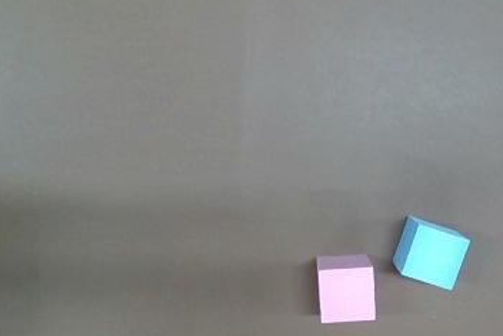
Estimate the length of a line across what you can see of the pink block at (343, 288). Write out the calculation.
Physical size ≈ 6.1 cm
Edges: (318, 290), (374, 287)
Size in the image = √((374 − 318)² + (290 − 287)²) = 56 px
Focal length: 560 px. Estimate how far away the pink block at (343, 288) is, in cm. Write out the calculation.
Distance = focal length × physical size / size in the image = 560 × 6.1 / 56 = 61.0 cm
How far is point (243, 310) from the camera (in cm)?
66.2
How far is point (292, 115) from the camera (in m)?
0.639
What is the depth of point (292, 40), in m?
0.629
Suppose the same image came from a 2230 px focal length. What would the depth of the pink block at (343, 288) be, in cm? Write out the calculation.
Distance = focal length × physical size / size in the image = 2230 × 6.1 / 56 = 242.9 cm
